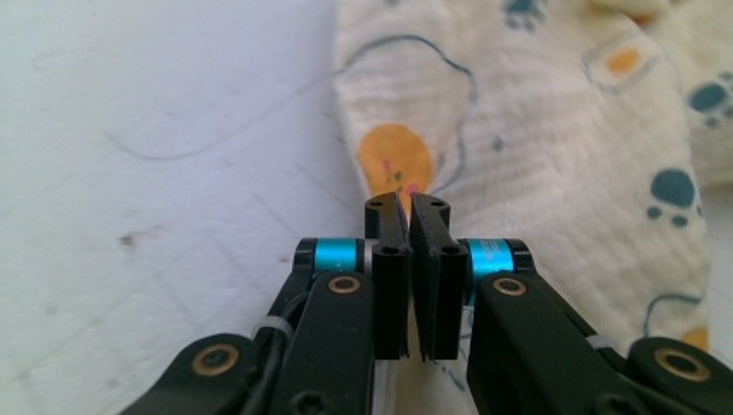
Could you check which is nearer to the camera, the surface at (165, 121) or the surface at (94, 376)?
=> the surface at (94, 376)
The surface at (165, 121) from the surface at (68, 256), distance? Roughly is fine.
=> ~6 centimeters
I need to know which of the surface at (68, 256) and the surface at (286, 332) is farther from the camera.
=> the surface at (68, 256)
